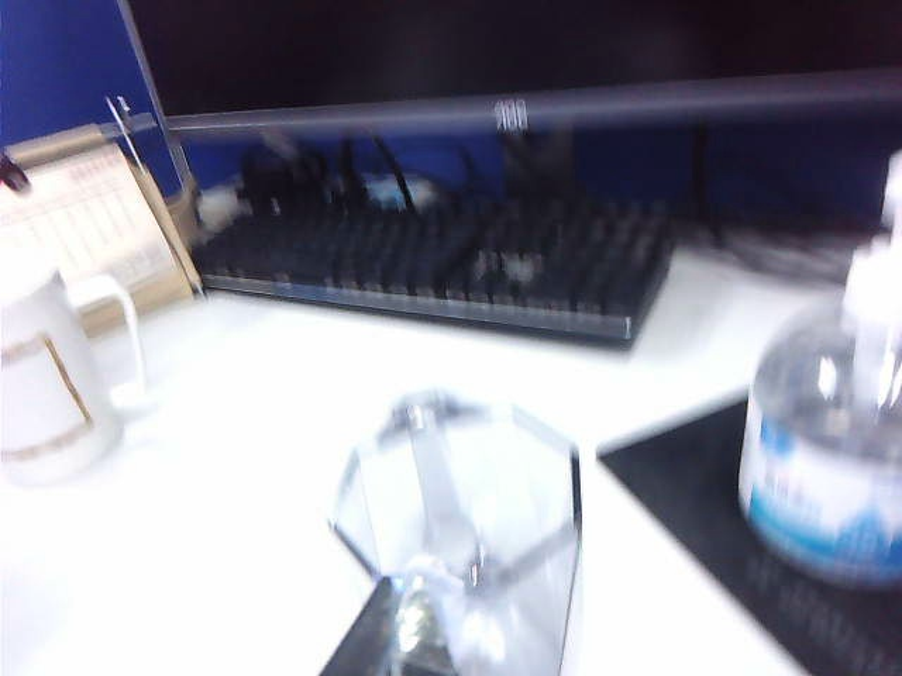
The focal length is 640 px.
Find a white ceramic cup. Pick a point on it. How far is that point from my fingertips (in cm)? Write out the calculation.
Where the fingertips would meet: pixel (399, 585), depth ≈ 9.6 cm
White ceramic cup: pixel (61, 421), depth ≈ 36.7 cm
Forward = object depth - fingertip depth = 36.7 - 9.6 = 27.1 cm
Right of the fingertips ≈ -21.8 cm
Down from the fingertips ≈ 1.2 cm
Total distance = √(forward² + right² + down²) = √(27.1² + (-21.8)² + 1.2²) = 34.8 cm
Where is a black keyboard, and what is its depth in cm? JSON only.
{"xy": [561, 268], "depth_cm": 45.2}
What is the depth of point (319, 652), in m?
0.266
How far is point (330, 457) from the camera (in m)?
0.371
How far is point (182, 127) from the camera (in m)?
0.558
